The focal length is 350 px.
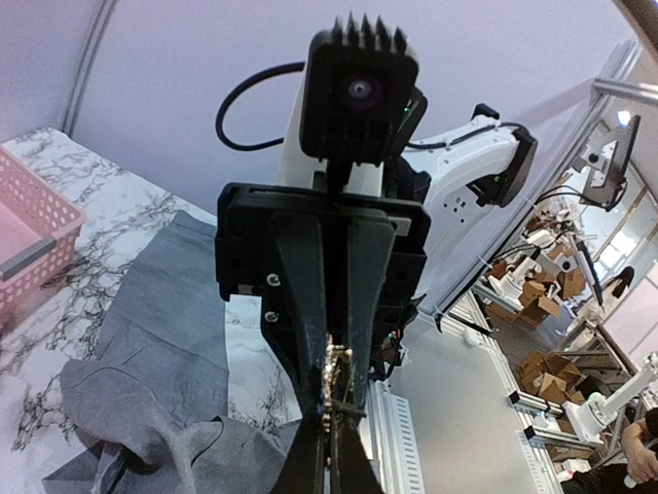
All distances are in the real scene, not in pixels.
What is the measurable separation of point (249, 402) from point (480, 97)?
0.673 m

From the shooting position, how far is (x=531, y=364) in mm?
2593

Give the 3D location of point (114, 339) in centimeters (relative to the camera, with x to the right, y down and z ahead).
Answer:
(-24.2, 11.2, 34.1)

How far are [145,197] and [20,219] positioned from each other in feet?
0.827

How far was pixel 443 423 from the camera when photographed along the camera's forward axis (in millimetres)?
547

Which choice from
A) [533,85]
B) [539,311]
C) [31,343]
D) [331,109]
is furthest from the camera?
[539,311]

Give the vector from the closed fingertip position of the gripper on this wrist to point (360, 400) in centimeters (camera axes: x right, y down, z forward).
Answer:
(1.0, -0.4, 0.6)

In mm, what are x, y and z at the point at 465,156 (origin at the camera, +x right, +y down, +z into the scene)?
(142, -86, 332)

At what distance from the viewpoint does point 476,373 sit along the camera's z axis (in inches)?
29.72

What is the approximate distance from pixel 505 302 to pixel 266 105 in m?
1.165

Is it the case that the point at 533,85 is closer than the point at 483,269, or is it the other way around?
the point at 533,85

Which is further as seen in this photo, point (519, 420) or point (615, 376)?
point (615, 376)

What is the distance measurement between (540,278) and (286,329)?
432.2cm

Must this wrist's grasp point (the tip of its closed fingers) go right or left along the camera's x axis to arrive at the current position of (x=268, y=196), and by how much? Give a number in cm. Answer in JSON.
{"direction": "left", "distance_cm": 2.5}

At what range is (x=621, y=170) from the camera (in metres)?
0.519

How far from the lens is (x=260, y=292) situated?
0.173m

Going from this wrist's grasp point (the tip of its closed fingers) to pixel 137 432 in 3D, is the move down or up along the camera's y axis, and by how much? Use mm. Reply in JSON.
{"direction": "down", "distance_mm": 64}

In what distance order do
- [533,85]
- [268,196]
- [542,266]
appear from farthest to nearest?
[542,266]
[533,85]
[268,196]

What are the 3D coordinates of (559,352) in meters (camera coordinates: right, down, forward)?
(2.277, 1.081, 2.781)

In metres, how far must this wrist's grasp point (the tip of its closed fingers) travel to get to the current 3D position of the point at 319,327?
0.031

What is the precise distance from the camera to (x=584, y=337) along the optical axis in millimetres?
2671

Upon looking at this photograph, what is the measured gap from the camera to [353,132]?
119 mm

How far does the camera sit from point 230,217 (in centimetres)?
14.3

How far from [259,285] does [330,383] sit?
0.085 meters

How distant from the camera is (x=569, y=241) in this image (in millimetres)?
657

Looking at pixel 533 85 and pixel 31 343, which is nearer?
pixel 31 343

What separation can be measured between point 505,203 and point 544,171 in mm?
363
